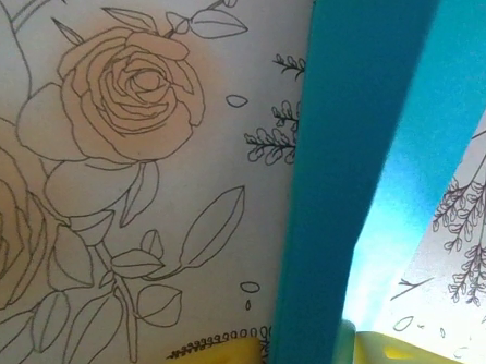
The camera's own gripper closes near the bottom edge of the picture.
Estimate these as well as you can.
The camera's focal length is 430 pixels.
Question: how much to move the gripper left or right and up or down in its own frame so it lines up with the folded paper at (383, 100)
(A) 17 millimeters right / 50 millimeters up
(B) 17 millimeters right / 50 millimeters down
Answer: A

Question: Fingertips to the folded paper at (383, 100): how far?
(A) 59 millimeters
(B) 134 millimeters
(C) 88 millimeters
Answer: A

